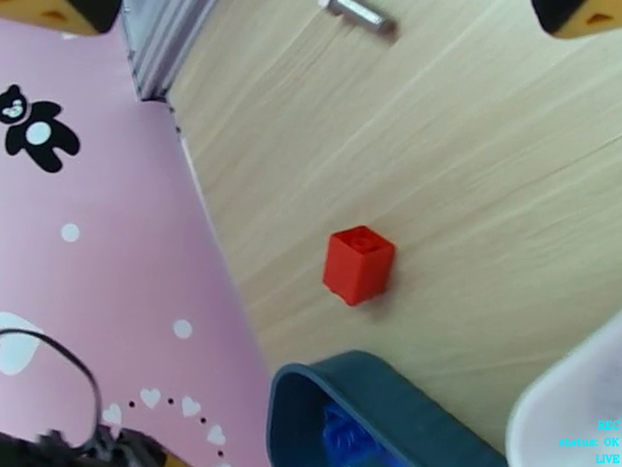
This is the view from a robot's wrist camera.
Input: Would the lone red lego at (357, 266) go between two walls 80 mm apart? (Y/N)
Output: Y
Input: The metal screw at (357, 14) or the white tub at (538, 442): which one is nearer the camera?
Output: the white tub
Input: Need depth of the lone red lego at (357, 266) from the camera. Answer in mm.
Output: 308 mm
